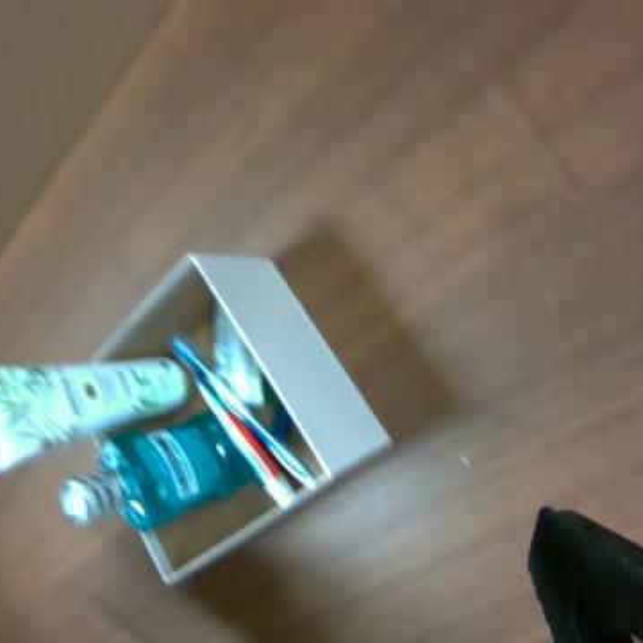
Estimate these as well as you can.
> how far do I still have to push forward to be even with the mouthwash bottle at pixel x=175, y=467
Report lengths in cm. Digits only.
29.2
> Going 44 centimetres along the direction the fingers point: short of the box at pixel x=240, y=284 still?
No
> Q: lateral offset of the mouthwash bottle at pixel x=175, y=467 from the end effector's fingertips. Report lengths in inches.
2.9 left
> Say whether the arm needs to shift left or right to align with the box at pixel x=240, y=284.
left
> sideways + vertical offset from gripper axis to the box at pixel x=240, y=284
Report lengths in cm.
2.3 left; 8.6 down
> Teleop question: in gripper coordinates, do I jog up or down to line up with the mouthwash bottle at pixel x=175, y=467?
down
